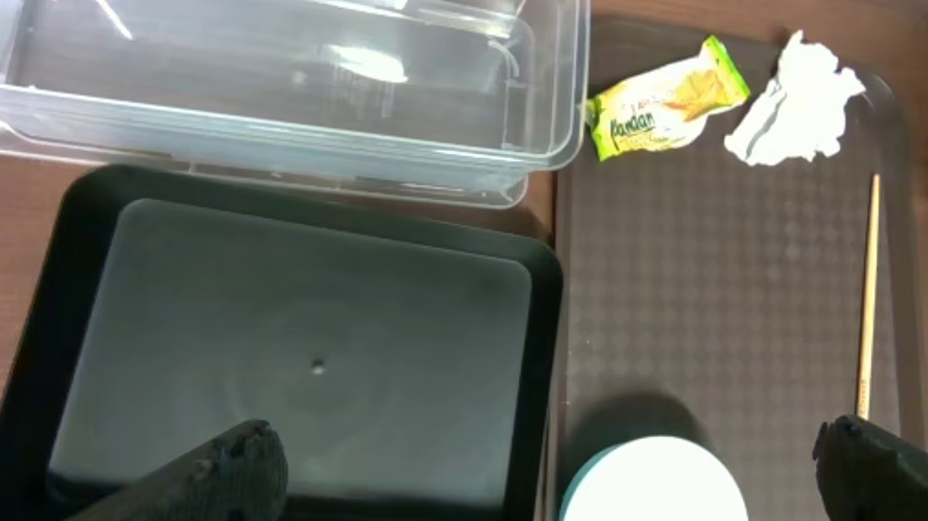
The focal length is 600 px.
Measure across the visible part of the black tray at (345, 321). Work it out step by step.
Real span ≈ 27.8 cm
Opposite edges: (20, 347), (546, 412)
Span in the image = √((546 - 20)² + (412 - 347)²) = 530 px
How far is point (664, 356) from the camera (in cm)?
41.5
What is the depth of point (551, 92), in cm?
36.2
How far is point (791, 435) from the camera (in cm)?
43.1
